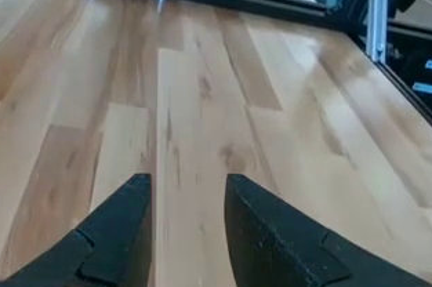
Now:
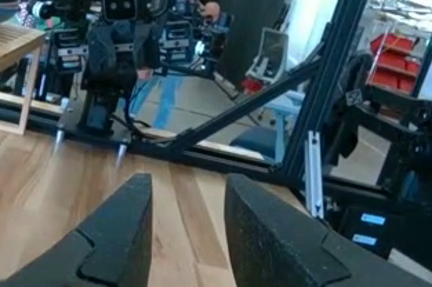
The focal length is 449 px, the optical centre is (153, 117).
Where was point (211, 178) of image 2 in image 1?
[261, 23]
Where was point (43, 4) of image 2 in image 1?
out of view
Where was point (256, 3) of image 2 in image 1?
out of view
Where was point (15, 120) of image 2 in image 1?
out of view
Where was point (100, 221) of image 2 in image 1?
on the gripper
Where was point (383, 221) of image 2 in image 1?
out of view
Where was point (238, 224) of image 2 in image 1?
on the gripper
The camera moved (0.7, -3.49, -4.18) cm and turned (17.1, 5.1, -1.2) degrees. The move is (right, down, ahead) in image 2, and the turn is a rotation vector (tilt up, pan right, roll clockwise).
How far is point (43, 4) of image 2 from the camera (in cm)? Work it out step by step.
Same point in image 1: out of view, so can't triangulate
Depth by eye ≈ 167.7 cm
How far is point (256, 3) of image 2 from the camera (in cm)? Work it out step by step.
Same point in image 1: out of view, so can't triangulate
Depth by eye ≈ 502.8 cm
